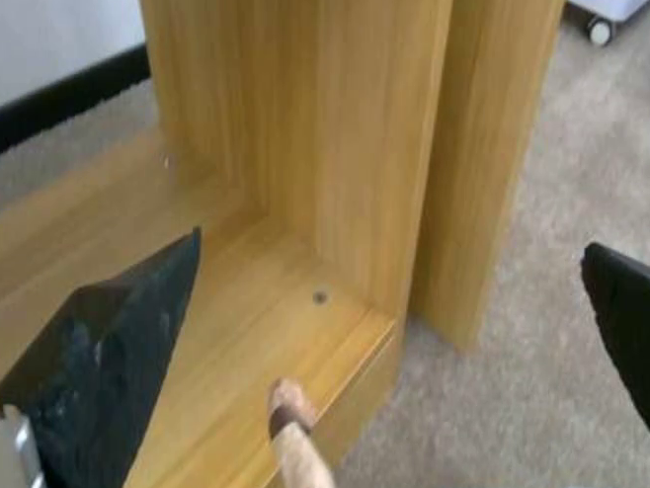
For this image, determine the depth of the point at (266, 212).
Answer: ~538 mm
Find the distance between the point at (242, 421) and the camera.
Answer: ~391 mm
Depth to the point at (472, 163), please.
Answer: ~442 mm
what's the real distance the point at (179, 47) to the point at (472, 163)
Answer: ~336 mm
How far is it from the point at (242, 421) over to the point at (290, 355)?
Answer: ~62 mm
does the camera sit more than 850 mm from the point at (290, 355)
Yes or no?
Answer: No
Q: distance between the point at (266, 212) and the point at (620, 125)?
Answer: ~803 mm
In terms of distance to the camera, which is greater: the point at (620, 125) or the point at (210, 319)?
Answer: The point at (620, 125)
